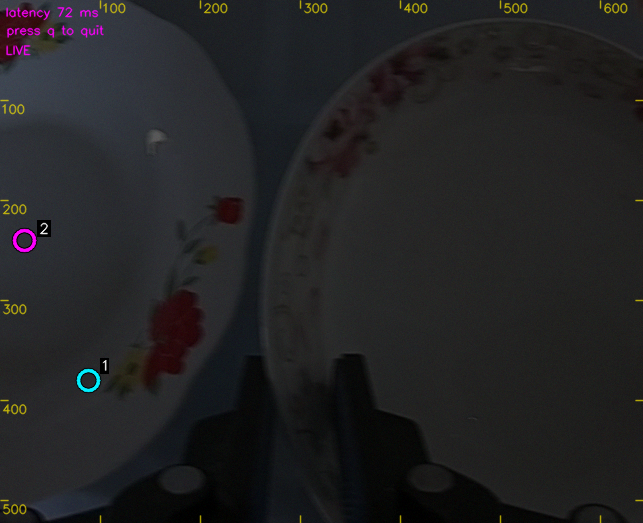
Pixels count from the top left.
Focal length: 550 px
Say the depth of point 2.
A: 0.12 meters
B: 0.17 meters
B
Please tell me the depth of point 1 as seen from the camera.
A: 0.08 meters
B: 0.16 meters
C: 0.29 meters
B
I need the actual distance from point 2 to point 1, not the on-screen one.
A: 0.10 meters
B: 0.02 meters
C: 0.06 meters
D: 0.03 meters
C
